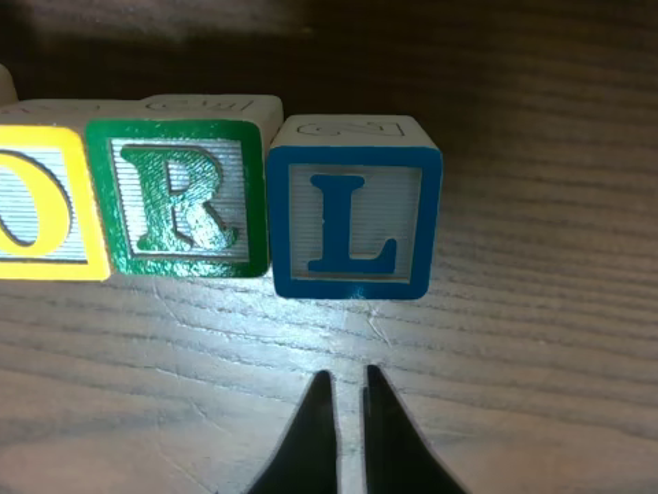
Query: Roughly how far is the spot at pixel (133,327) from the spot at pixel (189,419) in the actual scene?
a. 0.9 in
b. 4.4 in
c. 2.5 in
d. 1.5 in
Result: d.
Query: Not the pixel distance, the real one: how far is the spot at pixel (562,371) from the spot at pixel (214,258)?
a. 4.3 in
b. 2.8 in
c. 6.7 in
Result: a.
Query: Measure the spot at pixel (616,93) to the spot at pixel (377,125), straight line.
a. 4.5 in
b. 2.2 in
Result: b.
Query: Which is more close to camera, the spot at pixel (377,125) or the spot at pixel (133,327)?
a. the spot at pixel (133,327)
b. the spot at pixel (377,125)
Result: b.
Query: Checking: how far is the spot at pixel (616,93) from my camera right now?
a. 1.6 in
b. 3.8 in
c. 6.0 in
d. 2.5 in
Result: b.
